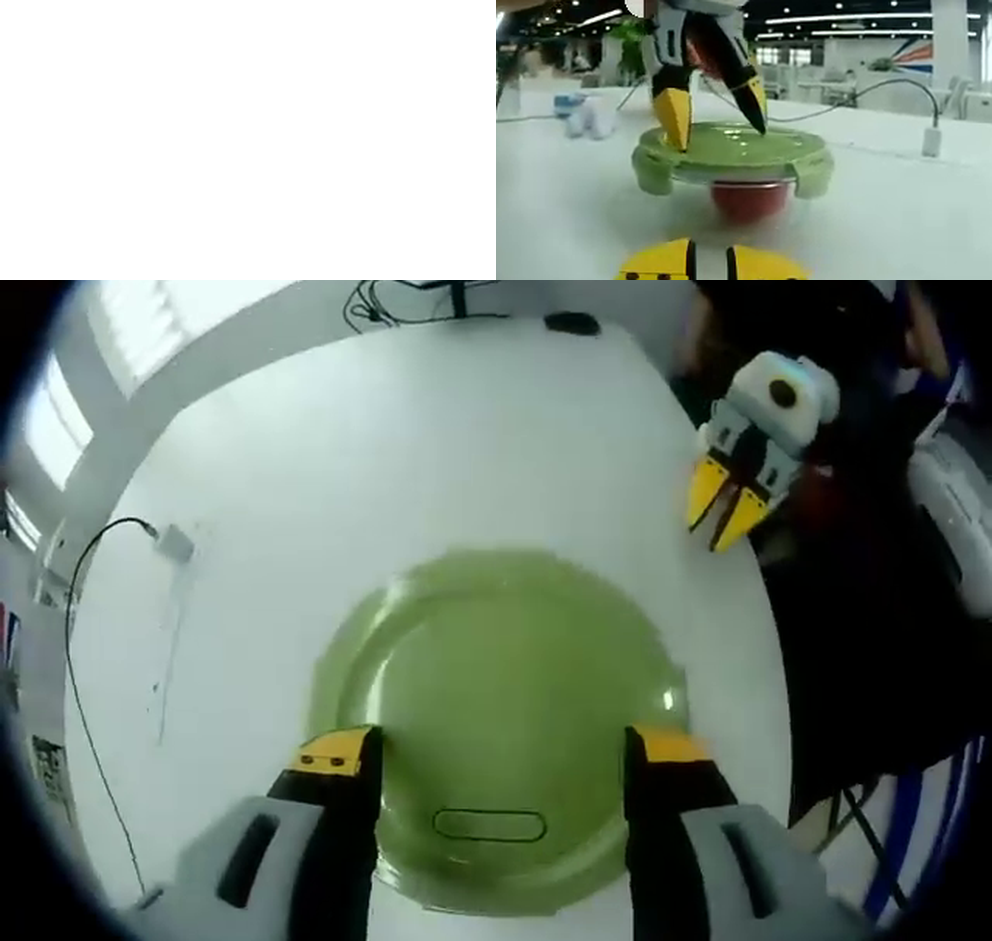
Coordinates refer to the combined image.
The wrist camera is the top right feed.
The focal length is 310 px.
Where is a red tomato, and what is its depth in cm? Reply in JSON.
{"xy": [747, 200], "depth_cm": 25.5}
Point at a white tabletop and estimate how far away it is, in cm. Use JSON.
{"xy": [948, 248], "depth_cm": 18.8}
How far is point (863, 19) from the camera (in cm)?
513.0
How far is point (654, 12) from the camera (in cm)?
26.2
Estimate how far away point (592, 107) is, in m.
0.614
